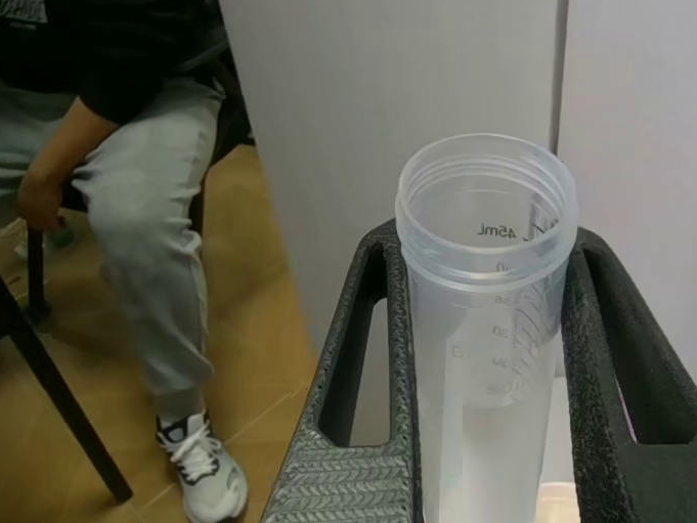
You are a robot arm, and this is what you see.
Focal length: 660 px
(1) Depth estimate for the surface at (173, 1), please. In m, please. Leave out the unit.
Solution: 1.22
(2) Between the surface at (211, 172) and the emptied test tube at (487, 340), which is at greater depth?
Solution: surface at (211, 172)
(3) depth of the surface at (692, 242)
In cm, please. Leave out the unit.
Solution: 37
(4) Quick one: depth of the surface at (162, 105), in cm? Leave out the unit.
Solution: 133
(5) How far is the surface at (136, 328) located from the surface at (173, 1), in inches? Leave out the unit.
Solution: 23
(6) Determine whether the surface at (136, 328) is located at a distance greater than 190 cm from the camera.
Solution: no
